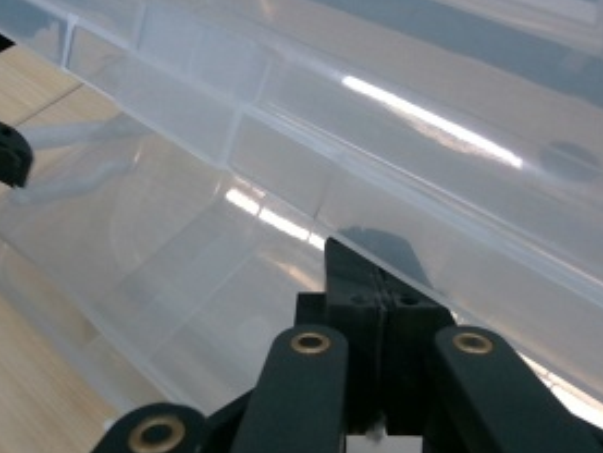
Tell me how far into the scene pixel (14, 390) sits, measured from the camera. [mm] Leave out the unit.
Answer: 292
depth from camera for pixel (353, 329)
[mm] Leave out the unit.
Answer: 84
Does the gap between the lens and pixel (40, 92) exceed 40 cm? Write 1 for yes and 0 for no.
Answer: 1
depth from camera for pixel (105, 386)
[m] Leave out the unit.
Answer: 0.290
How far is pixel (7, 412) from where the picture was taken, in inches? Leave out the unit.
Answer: 11.2
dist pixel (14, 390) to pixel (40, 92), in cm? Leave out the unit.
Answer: 30.9
